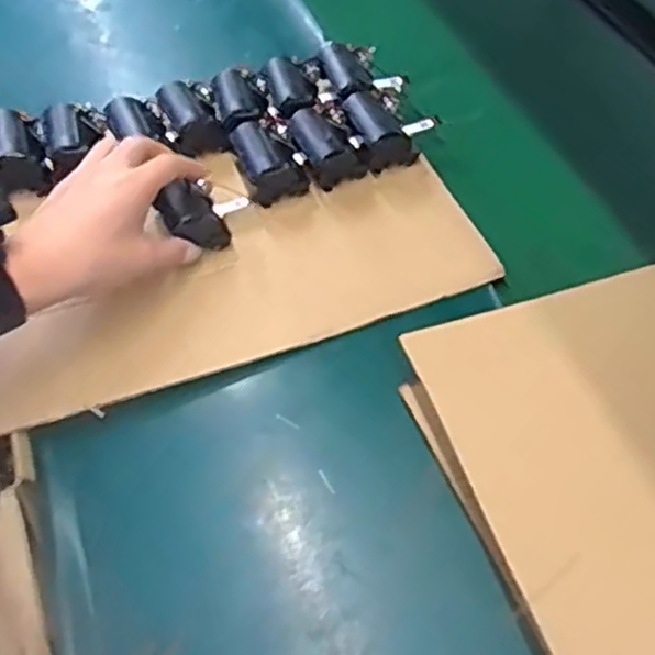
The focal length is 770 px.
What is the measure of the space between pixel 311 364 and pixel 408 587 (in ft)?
0.564

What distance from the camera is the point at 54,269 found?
498 millimetres

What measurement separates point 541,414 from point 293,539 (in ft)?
0.566

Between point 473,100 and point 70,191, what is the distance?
40.2 cm

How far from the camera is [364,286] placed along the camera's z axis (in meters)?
0.600

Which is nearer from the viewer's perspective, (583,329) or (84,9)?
(583,329)

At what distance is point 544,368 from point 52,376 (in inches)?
13.08

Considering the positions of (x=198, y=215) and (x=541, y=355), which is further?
(x=198, y=215)

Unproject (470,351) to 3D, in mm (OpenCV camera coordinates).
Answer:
(92, 15, 497)

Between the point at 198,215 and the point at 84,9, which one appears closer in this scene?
the point at 198,215

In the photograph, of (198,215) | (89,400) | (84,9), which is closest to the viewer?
(89,400)

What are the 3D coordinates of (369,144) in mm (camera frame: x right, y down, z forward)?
(35, -153, 639)

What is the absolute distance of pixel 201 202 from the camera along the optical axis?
0.602 m

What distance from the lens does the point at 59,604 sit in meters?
0.464

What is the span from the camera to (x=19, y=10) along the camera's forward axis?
87.1cm

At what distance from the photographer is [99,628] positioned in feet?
1.514

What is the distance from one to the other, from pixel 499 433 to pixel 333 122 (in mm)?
327

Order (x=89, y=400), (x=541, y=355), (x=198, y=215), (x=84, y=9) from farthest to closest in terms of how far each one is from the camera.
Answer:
(x=84, y=9) → (x=198, y=215) → (x=89, y=400) → (x=541, y=355)

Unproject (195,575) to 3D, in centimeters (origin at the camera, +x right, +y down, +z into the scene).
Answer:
(-8.2, 15.4, 48.1)

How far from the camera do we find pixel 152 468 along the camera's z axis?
0.518 meters

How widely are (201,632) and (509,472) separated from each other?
20.7 cm

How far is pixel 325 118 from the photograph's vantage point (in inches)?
26.18

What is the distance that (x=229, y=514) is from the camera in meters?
0.503
